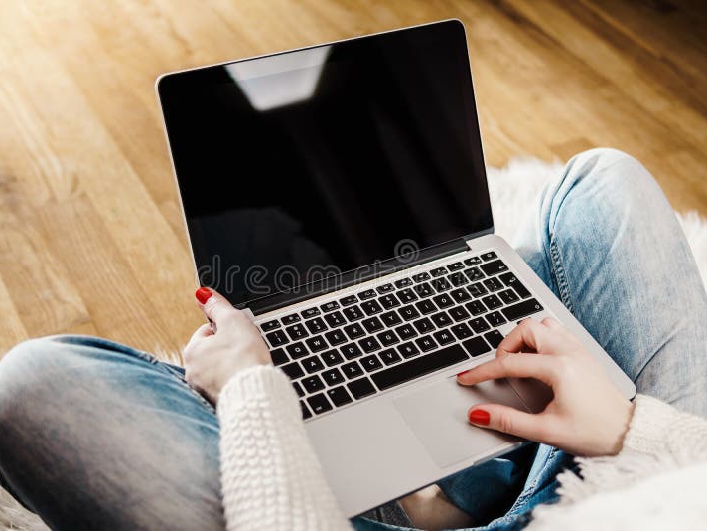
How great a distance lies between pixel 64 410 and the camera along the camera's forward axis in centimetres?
60

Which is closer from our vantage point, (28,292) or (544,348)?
(544,348)

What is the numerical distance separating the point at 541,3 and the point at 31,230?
1658mm

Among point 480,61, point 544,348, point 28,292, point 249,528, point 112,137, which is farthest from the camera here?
point 480,61

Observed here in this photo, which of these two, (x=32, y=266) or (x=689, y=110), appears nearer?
(x=32, y=266)

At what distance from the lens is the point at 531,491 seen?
30.9 inches

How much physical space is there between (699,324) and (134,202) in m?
1.14

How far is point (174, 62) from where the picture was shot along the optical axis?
1.85m

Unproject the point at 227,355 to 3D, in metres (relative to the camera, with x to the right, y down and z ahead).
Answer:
(-0.13, 0.09, 0.72)

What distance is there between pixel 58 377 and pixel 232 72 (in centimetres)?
37

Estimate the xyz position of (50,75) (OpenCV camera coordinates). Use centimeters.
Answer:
(-80, -50, 179)

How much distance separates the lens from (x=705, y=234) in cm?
145

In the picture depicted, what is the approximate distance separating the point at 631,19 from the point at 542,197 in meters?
1.45

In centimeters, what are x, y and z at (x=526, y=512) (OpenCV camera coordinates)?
(18, 26, 72)

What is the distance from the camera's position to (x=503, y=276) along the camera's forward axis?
867 millimetres

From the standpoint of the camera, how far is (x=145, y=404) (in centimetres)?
64

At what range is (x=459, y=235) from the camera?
35.2 inches

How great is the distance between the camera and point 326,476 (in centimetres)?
68

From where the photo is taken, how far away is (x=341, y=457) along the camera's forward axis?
2.27ft

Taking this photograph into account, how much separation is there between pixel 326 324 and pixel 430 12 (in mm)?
1552

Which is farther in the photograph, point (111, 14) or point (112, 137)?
point (111, 14)

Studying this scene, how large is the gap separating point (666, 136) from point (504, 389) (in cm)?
126

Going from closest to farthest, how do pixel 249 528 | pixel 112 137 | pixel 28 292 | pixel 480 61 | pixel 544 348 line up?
pixel 249 528 < pixel 544 348 < pixel 28 292 < pixel 112 137 < pixel 480 61
